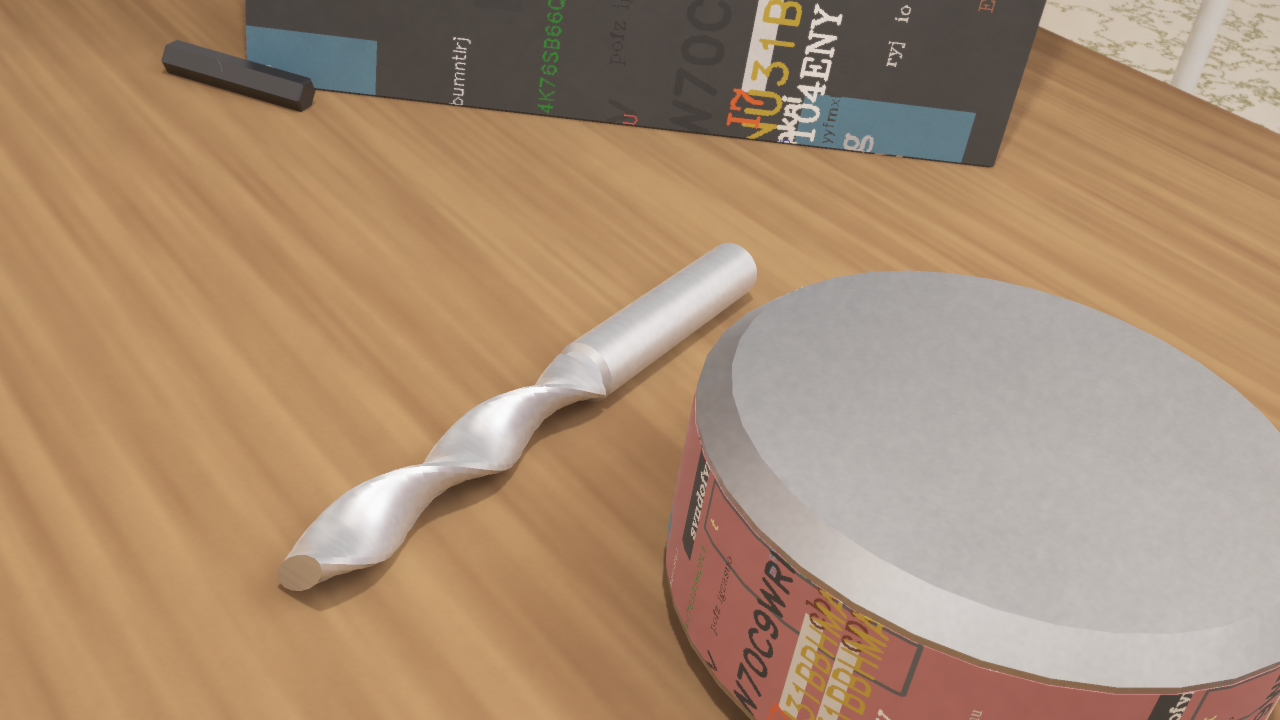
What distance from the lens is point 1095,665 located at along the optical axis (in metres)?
0.140

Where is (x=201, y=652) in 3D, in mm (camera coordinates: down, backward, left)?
(37, -166, 56)

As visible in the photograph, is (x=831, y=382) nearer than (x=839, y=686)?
No

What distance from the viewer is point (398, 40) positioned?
306mm

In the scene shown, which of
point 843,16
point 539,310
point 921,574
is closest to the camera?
point 921,574

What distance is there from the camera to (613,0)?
30.2 centimetres

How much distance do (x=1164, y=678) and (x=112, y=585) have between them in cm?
13.1

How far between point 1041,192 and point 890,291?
5.63 inches

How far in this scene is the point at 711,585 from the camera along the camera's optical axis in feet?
0.544

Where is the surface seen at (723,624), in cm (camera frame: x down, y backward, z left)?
(3.3, -16.5, -1.0)

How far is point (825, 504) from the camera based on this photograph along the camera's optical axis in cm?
15.3

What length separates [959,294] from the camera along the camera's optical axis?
200 millimetres

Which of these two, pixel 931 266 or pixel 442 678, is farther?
pixel 931 266

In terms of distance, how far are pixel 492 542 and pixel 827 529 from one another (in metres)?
0.060

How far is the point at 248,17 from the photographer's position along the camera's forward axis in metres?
0.301

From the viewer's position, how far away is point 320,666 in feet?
0.548
